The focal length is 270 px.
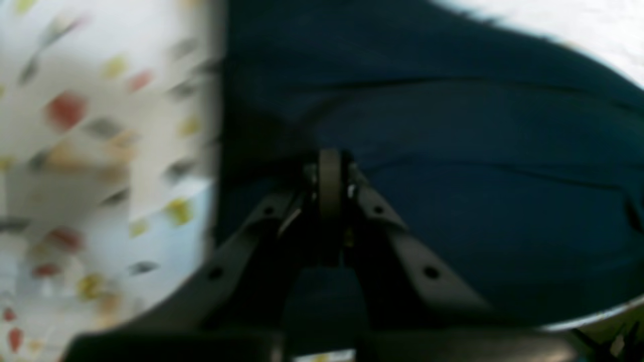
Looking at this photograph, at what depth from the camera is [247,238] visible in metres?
0.08

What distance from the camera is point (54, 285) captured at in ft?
0.42

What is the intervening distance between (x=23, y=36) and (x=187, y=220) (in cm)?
10.1

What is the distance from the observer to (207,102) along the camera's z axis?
0.14 m

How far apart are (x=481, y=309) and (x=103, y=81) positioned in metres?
0.16

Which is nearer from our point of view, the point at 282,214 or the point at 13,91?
the point at 282,214

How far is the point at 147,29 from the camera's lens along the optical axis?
0.12m

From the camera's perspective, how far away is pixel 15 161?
0.12 meters

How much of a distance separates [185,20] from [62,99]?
64 millimetres

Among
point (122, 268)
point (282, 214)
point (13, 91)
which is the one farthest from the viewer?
point (122, 268)

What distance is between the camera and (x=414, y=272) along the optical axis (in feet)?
0.21

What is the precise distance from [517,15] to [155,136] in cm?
22.5

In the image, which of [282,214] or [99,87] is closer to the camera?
[282,214]

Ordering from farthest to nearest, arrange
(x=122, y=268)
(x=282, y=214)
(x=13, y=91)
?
(x=122, y=268) > (x=13, y=91) > (x=282, y=214)

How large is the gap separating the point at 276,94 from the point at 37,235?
129mm

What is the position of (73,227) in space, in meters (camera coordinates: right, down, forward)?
(-0.119, 0.020, 0.127)

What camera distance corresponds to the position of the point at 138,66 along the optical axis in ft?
0.41

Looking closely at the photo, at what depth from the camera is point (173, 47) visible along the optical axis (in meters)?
0.13

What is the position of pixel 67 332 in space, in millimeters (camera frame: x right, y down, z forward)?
(-127, 73, 131)

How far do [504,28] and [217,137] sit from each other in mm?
186

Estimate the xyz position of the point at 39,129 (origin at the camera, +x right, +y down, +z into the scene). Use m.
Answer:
(-0.125, -0.024, 0.116)

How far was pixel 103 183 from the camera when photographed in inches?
5.04

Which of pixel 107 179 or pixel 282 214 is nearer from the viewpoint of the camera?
pixel 282 214
